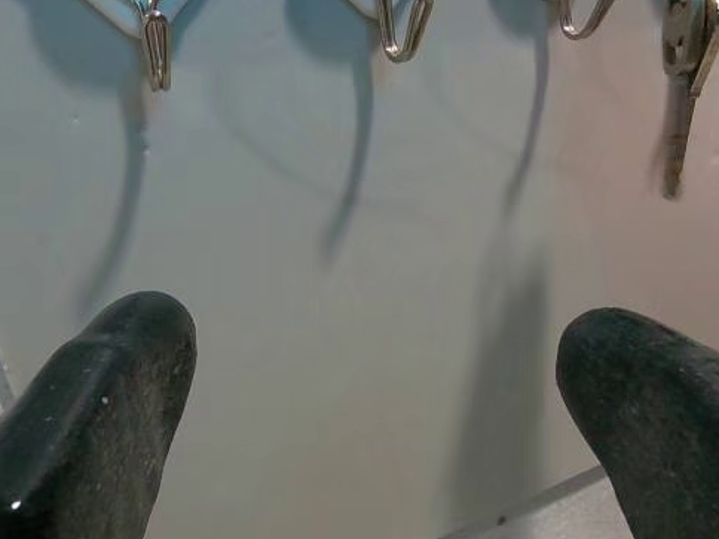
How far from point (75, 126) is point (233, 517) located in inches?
5.07

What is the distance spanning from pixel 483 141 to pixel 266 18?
79 millimetres

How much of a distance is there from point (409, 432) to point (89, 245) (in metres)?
0.125

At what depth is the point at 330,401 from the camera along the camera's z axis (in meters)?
0.198

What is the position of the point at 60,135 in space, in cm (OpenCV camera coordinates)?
(-7.3, -3.3, 14.4)

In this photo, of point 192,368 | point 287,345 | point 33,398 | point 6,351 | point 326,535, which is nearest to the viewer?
point 33,398

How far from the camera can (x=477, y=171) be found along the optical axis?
0.651 feet

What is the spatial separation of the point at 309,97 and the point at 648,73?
0.127 metres

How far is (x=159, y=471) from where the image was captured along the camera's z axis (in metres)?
0.088

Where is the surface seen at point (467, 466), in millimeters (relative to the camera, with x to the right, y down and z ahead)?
(41, 76, 233)

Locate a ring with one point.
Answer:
(684, 31)

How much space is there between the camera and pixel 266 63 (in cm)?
16.1

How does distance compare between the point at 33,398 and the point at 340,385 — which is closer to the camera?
the point at 33,398

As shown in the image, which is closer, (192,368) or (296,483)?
(192,368)

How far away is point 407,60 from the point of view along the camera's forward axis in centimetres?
17.8

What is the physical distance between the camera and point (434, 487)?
0.229m

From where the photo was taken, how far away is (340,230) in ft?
0.601

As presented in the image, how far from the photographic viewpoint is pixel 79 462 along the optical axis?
0.059m
